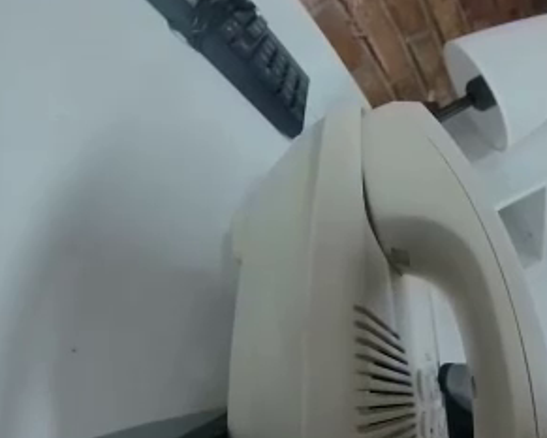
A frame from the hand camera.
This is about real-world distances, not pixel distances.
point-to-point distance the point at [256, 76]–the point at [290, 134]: 6.7 cm
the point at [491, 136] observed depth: 32.5 cm
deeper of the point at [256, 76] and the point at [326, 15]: The point at [326, 15]
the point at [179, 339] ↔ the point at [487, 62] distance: 36.2 cm
